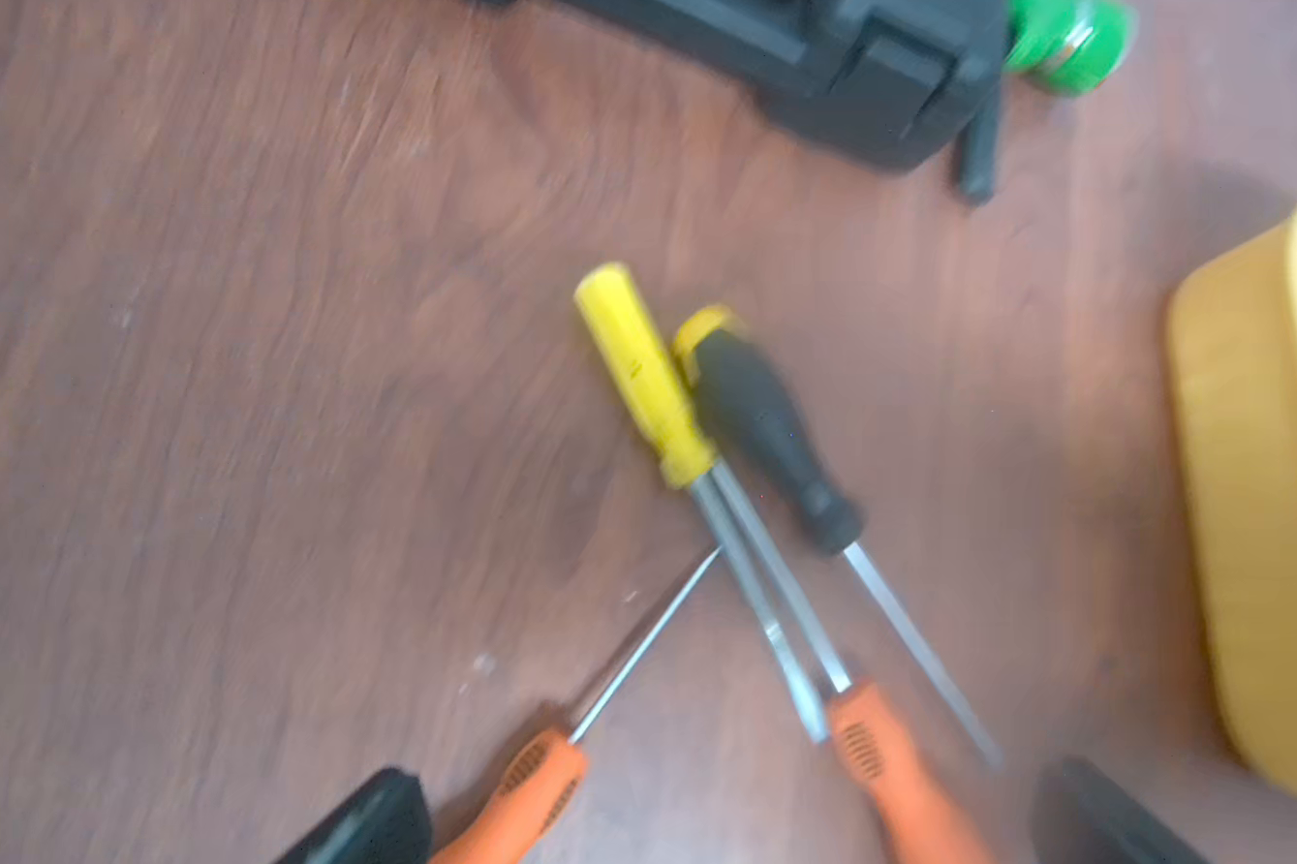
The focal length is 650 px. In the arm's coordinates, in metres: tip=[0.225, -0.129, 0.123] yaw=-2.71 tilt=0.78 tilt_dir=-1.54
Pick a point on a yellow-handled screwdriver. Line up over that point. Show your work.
Yellow-handled screwdriver: at (642, 374)
Spot straight below the gripper: (602, 673)
Gap right in the picture: about 0.006 m
Gap up in the picture: about 0.085 m
Picture right, in the arm's axes = (cos(yaw), sin(yaw)) = (cos(-2.71), sin(-2.71)) = (-0.908, -0.418)
Picture up, in the arm's axes = (-sin(yaw), cos(yaw)) = (0.418, -0.908)
Move = gap right * picture right + gap up * picture up = 0.006 * (-0.908, -0.418) + 0.085 * (0.418, -0.908) = (0.030, -0.080) m
Goal = tip + move = (0.225, -0.129) + (0.030, -0.080) = (0.255, -0.209) m
Length of the move = sqrt(0.030^2 + (-0.080)^2) = 0.085 m
Lined up already (within 0.02 m)? 0.085 >= 0.02, so no
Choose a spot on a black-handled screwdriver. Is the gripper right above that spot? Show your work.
Black-handled screwdriver: at (763, 429)
Spot straight below the gripper: (602, 673)
Gap right in the picture: about 0.046 m
Gap up in the picture: about 0.070 m
Picture right, in the arm's axes = (cos(yaw), sin(yaw)) = (cos(-2.71), sin(-2.71)) = (-0.908, -0.418)
Picture up, in the arm's axes = (-sin(yaw), cos(yaw)) = (0.418, -0.908)
Move = gap right * picture right + gap up * picture up = 0.046 * (-0.908, -0.418) + 0.070 * (0.418, -0.908) = (-0.013, -0.083) m
Goal = tip + move = (0.225, -0.129) + (-0.013, -0.083) = (0.212, -0.212) m
Length of the move = sqrt((-0.013)^2 + (-0.083)^2) = 0.084 m
Lined up (within 0.02 m)? 0.084 >= 0.02, so no
